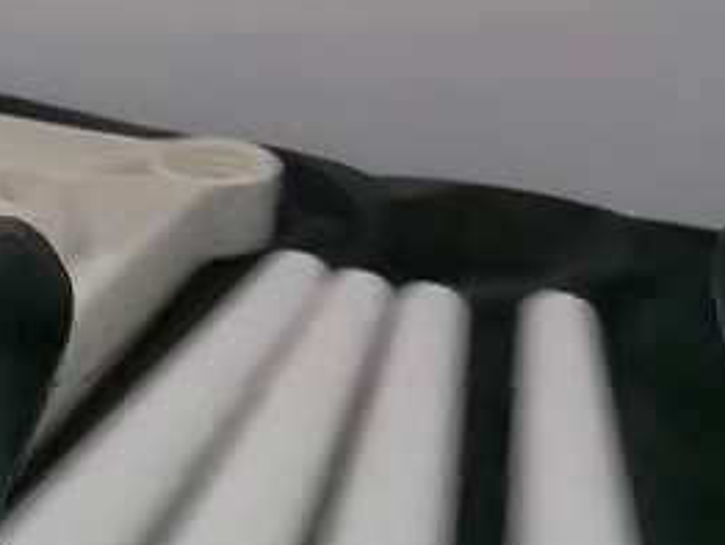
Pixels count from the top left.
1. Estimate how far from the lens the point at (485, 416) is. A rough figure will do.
Looks like 34 cm.
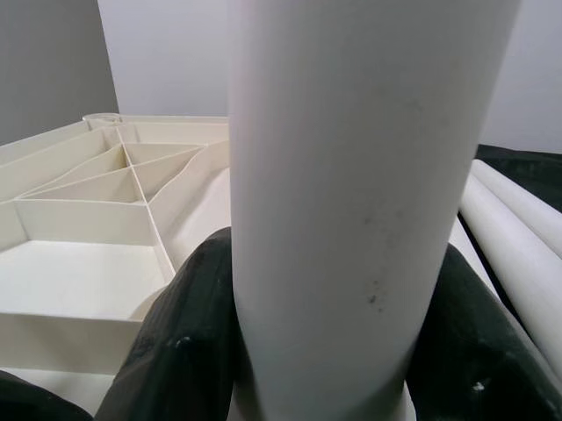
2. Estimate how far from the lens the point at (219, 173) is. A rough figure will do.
Looks like 37 cm.
